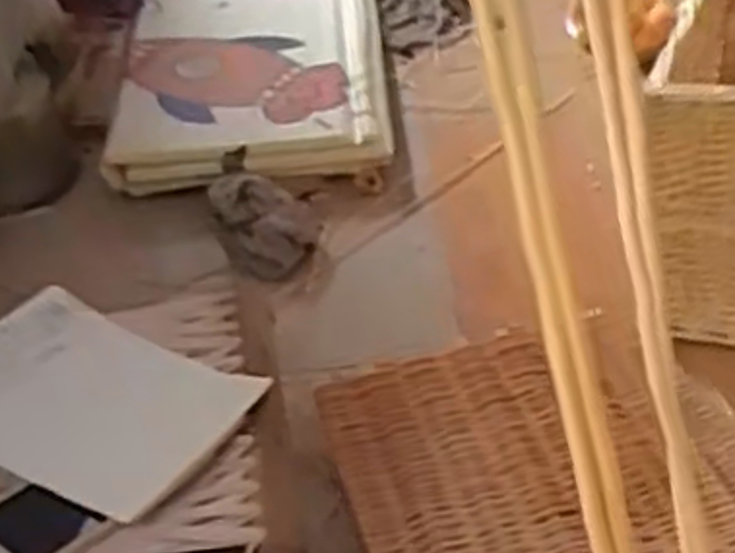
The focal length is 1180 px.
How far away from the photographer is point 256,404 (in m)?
0.837

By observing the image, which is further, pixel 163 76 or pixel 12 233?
pixel 163 76

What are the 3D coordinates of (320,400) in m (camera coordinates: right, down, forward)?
(-0.046, 0.124, 1.183)

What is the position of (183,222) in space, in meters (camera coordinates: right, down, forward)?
(-0.222, -0.065, 1.464)

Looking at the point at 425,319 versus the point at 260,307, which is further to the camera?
the point at 425,319

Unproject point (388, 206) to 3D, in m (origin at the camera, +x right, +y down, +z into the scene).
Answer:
(0.028, -0.089, 1.515)

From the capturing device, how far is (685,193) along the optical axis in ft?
3.895

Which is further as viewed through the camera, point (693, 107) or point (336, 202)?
point (336, 202)

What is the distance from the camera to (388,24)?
182.3 cm

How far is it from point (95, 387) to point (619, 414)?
20.27 inches

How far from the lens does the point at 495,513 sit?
41.53 inches

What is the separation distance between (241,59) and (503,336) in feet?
1.919

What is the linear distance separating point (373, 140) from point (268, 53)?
229mm

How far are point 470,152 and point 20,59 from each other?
1.836 ft

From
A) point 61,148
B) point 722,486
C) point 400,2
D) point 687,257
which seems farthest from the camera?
point 400,2

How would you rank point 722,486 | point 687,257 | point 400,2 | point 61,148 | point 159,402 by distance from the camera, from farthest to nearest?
point 400,2 → point 61,148 → point 687,257 → point 722,486 → point 159,402

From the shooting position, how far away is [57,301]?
938 mm

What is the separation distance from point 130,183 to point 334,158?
0.833 feet

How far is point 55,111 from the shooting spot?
1464 mm

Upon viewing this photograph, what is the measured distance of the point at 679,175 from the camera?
3.865ft

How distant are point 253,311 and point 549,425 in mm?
342

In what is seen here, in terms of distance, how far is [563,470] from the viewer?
108.0 centimetres

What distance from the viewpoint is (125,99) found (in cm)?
157.5
